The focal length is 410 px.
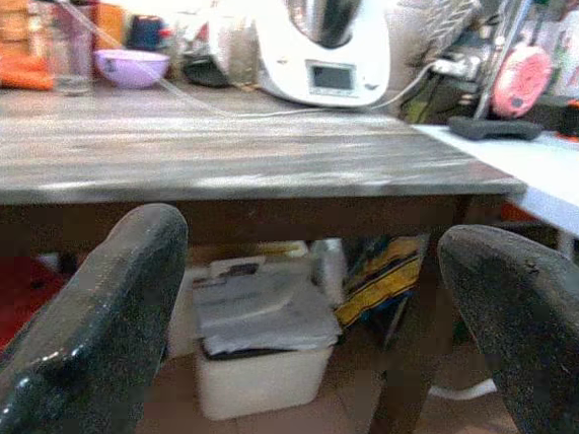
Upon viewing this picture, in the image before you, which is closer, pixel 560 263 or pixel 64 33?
pixel 560 263

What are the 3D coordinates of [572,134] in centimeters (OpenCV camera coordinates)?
(63.4, -18.5, 91.1)

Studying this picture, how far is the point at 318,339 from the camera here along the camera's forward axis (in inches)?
36.08

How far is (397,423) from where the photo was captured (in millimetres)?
835

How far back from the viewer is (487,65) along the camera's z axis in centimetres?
89.5

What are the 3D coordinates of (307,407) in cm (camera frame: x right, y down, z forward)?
(4.6, 46.9, 103.1)

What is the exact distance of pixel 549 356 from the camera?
0.068m

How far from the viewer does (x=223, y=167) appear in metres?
0.479

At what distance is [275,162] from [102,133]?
0.232 meters

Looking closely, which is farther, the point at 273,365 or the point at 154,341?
the point at 273,365

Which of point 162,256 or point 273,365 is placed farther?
point 273,365

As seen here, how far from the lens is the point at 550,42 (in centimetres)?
96.2

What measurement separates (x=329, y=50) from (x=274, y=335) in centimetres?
61.7

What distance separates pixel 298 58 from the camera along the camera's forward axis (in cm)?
83.5

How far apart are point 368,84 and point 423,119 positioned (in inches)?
11.50

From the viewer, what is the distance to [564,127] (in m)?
0.921

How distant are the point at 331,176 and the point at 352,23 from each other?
1.730 ft

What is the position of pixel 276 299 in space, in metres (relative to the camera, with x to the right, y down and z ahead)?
(-0.030, 0.191, 0.965)

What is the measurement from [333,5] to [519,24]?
0.393m

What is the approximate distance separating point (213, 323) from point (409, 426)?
45.2 cm

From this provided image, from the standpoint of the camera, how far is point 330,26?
2.720 feet

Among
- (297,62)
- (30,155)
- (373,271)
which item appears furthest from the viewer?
(373,271)

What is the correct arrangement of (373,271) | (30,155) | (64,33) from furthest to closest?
(373,271) → (64,33) → (30,155)
